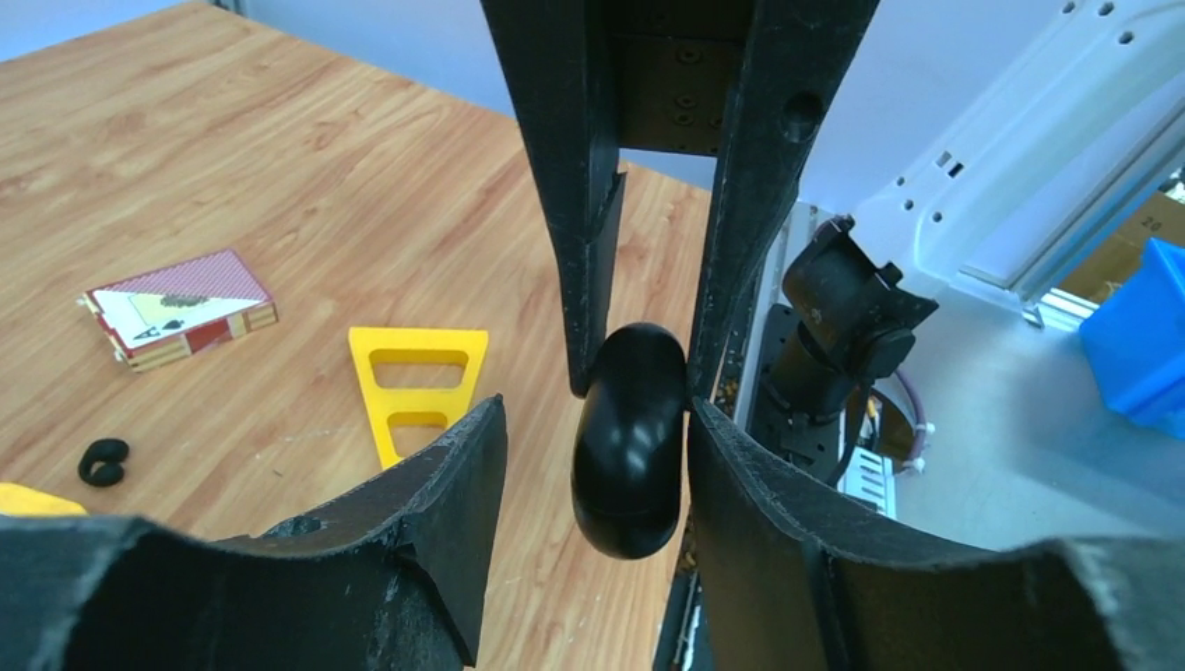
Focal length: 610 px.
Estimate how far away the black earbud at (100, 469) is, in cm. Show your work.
Actual span ~ 2.6 cm
Edges: (97, 487), (108, 438)
Span in the image = sqrt((108 - 97)**2 + (487 - 438)**2) = 50 px
Depth = focal length * actual span / span in the image = 610 * 2.6 / 50 = 31.7 cm
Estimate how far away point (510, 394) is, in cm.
42.9
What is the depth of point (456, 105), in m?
0.68
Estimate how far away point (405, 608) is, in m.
0.07
